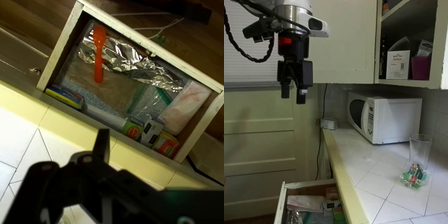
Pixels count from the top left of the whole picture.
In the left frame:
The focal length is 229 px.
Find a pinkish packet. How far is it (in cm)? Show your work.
Pixel: (186, 105)
Edges: (173, 98), (193, 115)
Size in pixels = sqrt((193 - 173)**2 + (115 - 98)**2) = 26 px
Actual size ~ 7.2 cm
Depth = focal length * actual size / size in pixels = 229 * 7.2 / 26 = 63.4 cm
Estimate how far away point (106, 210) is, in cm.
9.8
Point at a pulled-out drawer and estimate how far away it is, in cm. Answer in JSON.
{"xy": [59, 46], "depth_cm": 53.5}
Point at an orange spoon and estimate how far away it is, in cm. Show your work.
Pixel: (98, 57)
Edges: (99, 25), (99, 83)
Size in pixels = 83 - 25 = 58 px
Actual size ~ 14.9 cm
Depth = focal length * actual size / size in pixels = 229 * 14.9 / 58 = 58.8 cm
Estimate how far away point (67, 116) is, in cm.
45.8
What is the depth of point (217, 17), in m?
1.235
